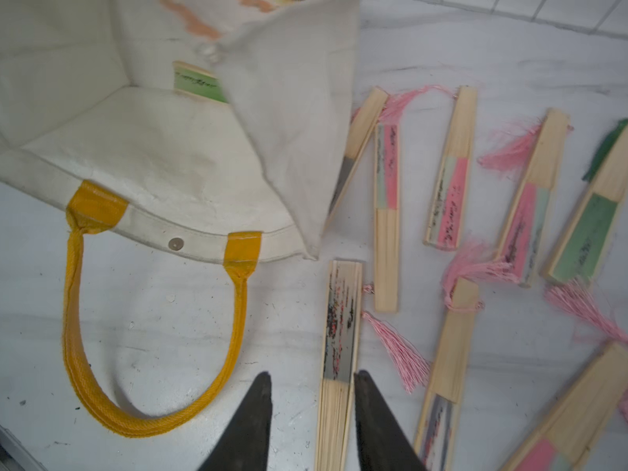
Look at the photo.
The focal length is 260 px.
Does nudging the green fan on its left side, as the camera sees it, move it farther or closer, relative to the folding fans?
closer
From the camera's spot, on which side of the folding fans should I tell someone to look for the green fan, right or left?
left
Reading the photo as a north-up map, which of the green fan or the folding fans would you reach first when walking in from its northern edge?
the green fan
In a y-up frame laid over the photo, is the y component of the offset vector from the folding fans toward the green fan positive or negative?
positive
